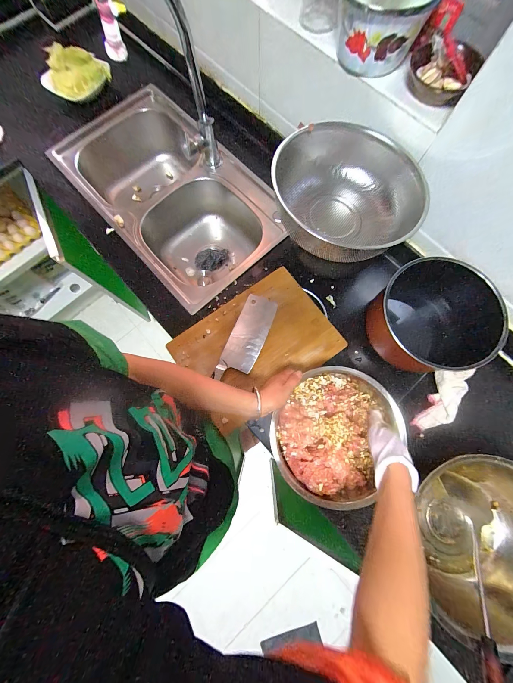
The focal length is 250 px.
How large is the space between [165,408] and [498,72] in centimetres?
67.2

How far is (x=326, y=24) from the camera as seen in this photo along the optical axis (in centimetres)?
49.2

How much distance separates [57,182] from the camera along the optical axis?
2.517 feet

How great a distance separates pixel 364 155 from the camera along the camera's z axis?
51.6cm

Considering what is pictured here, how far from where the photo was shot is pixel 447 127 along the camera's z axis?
0.42 meters

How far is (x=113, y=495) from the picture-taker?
207mm

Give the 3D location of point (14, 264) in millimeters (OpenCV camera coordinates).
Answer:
(-1015, -323, 1045)

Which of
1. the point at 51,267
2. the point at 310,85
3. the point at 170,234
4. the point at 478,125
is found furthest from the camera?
the point at 51,267

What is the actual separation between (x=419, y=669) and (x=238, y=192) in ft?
2.98

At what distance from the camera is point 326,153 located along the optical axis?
0.52 meters

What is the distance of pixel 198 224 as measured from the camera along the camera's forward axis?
33.32 inches

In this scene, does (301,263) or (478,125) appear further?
(301,263)

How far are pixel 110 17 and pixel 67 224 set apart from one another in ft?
1.69

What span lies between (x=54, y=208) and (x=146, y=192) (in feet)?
0.99

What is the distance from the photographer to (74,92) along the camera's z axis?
0.76m

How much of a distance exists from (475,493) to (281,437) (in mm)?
402

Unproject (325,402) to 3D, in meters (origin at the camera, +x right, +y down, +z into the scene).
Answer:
(0.139, 0.123, 0.503)

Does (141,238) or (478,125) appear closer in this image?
(478,125)

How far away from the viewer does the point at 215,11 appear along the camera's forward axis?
603 millimetres

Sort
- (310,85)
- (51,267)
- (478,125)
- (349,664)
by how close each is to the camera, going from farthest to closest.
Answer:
(51,267), (310,85), (478,125), (349,664)

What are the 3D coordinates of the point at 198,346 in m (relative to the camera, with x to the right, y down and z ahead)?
(-0.138, 0.013, 0.592)

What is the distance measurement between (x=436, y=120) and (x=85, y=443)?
0.70m

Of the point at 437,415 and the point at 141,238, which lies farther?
the point at 141,238
